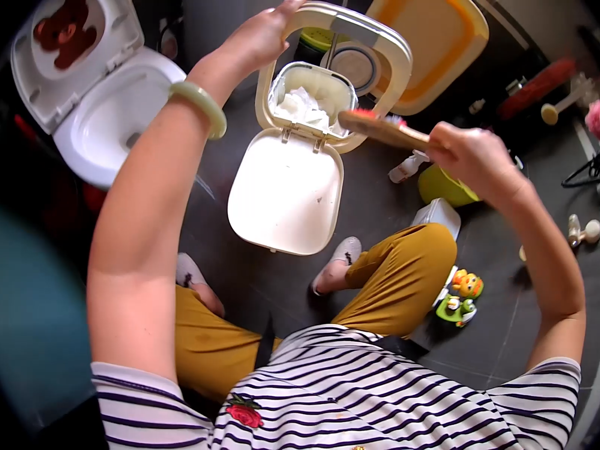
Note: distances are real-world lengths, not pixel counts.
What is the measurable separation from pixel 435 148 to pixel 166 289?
0.336 meters

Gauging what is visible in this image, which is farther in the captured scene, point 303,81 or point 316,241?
point 303,81

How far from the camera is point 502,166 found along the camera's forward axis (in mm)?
174

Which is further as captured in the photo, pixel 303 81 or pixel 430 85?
pixel 430 85

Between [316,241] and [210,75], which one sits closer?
[210,75]

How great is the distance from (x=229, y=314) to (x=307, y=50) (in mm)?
1209

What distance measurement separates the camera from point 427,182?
0.948 meters

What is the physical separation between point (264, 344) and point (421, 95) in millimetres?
1161

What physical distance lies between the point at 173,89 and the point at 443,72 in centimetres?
110.2

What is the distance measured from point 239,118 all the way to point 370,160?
580 millimetres

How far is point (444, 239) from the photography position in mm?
426

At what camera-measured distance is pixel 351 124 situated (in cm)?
32.7

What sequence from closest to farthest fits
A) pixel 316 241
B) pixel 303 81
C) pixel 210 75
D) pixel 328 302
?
1. pixel 210 75
2. pixel 316 241
3. pixel 303 81
4. pixel 328 302

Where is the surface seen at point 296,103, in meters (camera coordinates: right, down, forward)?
(-0.012, -0.355, 0.606)

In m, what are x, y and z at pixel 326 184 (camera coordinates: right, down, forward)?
(0.049, -0.075, 0.419)

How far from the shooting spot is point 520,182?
6.38 inches

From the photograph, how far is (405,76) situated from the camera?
0.830 ft

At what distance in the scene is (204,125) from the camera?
0.568 feet

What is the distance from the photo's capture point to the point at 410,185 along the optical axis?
0.963 meters

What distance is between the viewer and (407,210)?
99.1 cm

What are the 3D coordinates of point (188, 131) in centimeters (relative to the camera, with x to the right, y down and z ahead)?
(-9.1, -7.5, 16.0)

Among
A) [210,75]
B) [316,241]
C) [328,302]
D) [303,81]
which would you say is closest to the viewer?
[210,75]

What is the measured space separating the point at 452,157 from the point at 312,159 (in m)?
0.262
